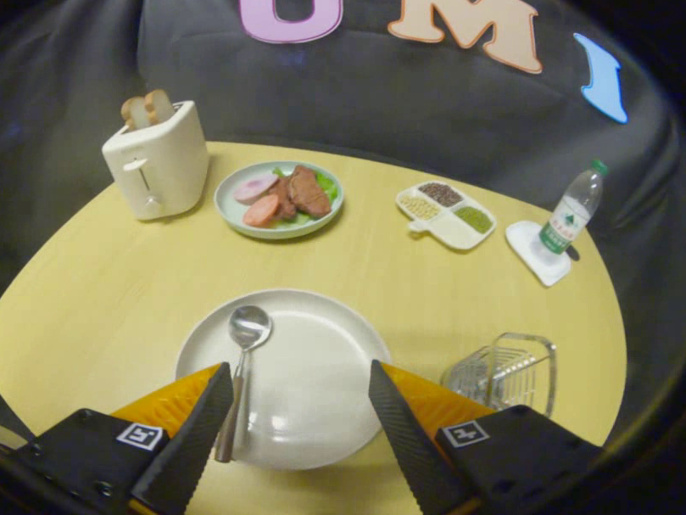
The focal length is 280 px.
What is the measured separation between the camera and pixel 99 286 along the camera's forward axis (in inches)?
11.49

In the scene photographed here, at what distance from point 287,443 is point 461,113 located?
2.208 ft

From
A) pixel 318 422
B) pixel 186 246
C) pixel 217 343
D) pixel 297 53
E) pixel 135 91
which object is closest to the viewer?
pixel 318 422

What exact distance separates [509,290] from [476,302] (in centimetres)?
7.3

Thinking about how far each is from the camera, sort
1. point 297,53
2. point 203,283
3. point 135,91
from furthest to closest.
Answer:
point 135,91 > point 297,53 > point 203,283

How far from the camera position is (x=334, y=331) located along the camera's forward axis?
0.946 feet

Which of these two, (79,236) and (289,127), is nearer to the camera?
(79,236)

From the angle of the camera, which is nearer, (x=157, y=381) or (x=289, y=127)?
(x=157, y=381)

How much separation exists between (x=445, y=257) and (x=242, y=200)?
0.342 m

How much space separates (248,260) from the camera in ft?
1.191

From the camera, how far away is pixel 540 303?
0.350 meters

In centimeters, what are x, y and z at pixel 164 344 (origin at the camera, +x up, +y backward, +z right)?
(-11.5, -25.3, -20.0)

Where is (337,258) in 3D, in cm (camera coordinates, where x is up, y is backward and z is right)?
(-0.1, -38.2, -0.7)

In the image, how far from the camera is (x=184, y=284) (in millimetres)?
318

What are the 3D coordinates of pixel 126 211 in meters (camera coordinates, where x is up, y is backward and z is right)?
(0.106, -0.416, -0.417)

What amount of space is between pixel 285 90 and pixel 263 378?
64.3 cm

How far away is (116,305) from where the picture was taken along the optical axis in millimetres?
276

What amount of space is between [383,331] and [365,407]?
10.5cm

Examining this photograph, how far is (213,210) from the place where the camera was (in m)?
0.431

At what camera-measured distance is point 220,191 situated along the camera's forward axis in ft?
1.415

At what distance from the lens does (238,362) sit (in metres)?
0.247

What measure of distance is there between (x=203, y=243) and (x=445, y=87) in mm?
564

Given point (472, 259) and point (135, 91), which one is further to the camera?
point (135, 91)
